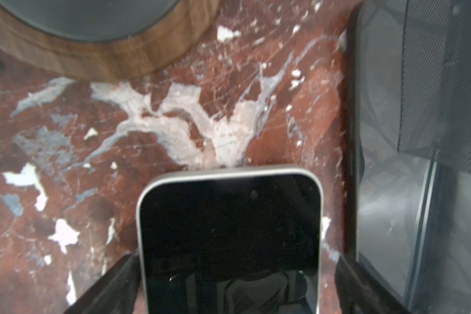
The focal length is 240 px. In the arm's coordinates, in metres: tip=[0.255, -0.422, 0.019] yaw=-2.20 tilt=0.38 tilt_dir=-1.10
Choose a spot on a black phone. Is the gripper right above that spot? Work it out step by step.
Black phone: pixel (229, 226)
Spot straight below the gripper: (233, 267)
Gap right in the image ≈ -0.002 m
Gap up in the image ≈ 0.017 m
Image right, in the arm's axes = (cos(yaw), sin(yaw)) = (cos(-2.20), sin(-2.20)) = (-0.589, -0.808)
Image up, in the arm's axes = (-sin(yaw), cos(yaw)) = (0.808, -0.589)
Move = gap right × image right + gap up × image up = -0.002 × (-0.589, -0.808) + 0.017 × (0.808, -0.589) = (0.015, -0.008) m
New position = tip + move = (0.255, -0.422) + (0.015, -0.008) = (0.270, -0.430) m
Length of the move = √(0.015² + (-0.008)²) = 0.017 m
Lined up (within 0.02 m)? 0.017 < 0.02, so yes
